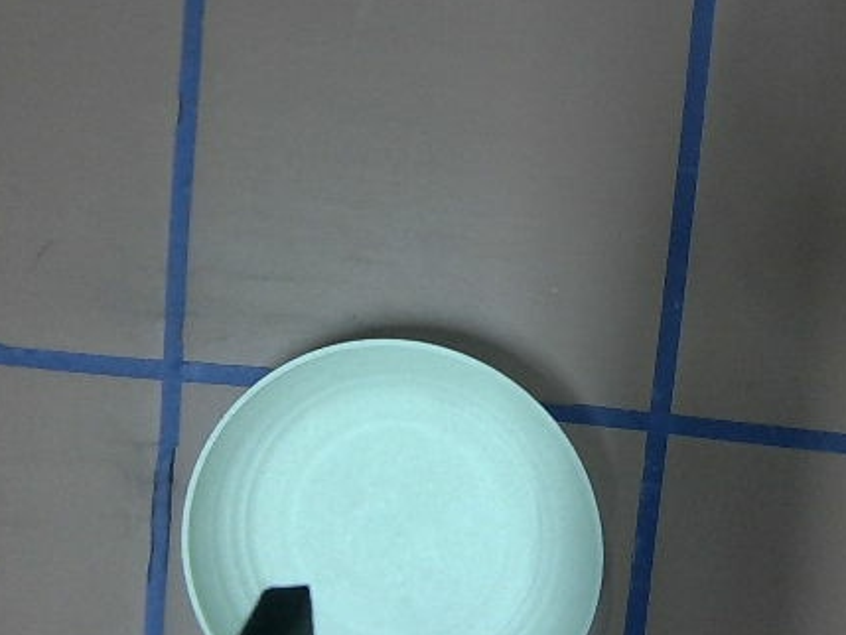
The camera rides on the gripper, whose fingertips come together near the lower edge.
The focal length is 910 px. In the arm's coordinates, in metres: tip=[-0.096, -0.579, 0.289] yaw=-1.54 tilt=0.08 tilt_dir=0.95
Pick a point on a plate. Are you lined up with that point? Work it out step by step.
Plate: pixel (389, 476)
Where the gripper would land: (581, 361)
Offset right in the picture: about -0.096 m
Offset up in the picture: about -0.056 m
Picture right, in the arm's axes = (cos(yaw), sin(yaw)) = (cos(-1.54), sin(-1.54)) = (0.031, -1.000)
Picture up, in the arm's axes = (-sin(yaw), cos(yaw)) = (1.000, 0.031)
Move = offset right * picture right + offset up * picture up = -0.096 * (0.031, -1.000) + (-0.056) * (1.000, 0.031) = (-0.059, 0.094) m
Goal = tip + move = (-0.096, -0.579) + (-0.059, 0.094) = (-0.155, -0.485) m
Length of the move = sqrt((-0.059)^2 + 0.094^2) = 0.111 m
Lined up (within 0.02 m)? 0.111 >= 0.02, so no
